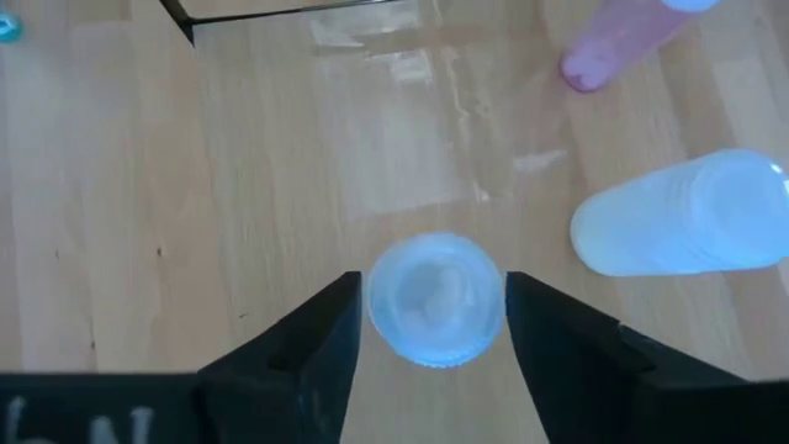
If the photo were read like a map with north at the top, which of the pink white-capped bottle at (634,25) or the white bottle at (694,220) would be further south?
The white bottle
Where, left or right, would the white bottle at (694,220) be in a top-bottom flipped copy of the picture?
Right
Which half, top or bottom, does the white bottle at (694,220) occupy after the frame is given a three-quarter turn clockwise?
Top
